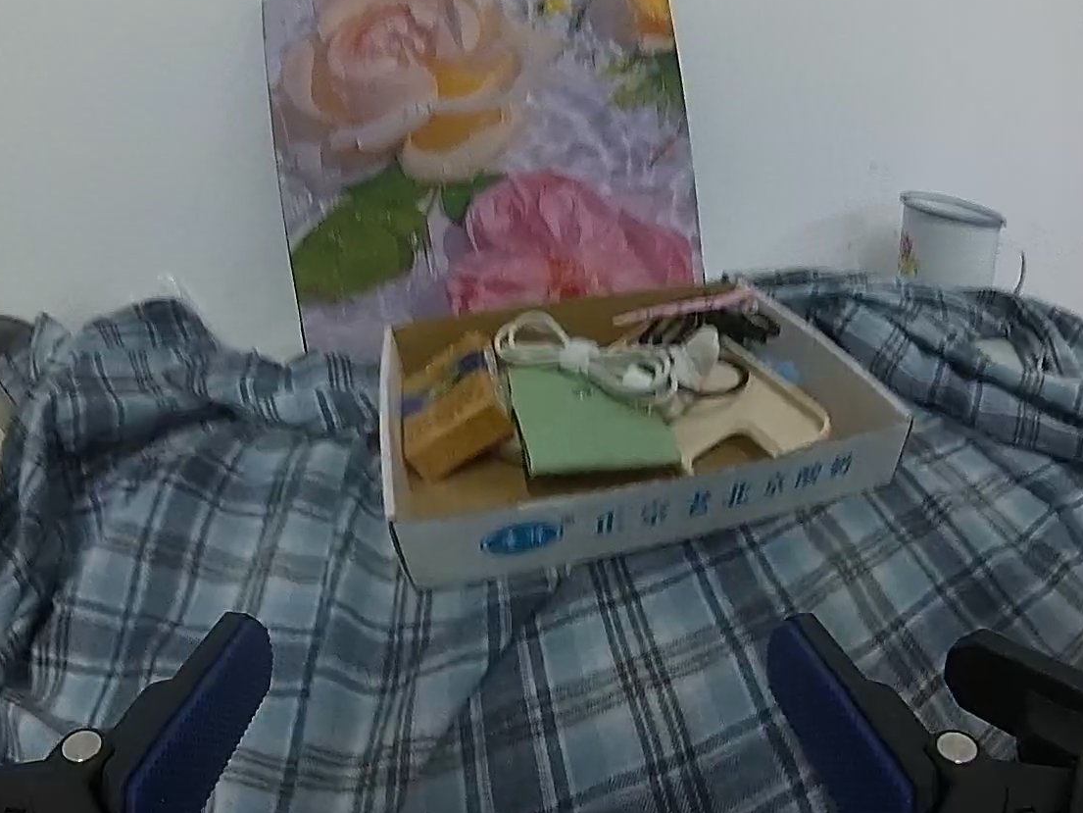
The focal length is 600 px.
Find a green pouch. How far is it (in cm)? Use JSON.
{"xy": [572, 425], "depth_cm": 27.8}
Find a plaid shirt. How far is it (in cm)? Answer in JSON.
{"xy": [523, 761], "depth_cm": 17.2}
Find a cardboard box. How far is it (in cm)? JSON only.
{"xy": [480, 523], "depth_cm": 21.7}
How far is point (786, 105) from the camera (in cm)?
43.3
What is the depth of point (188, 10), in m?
0.316
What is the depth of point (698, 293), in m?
0.378
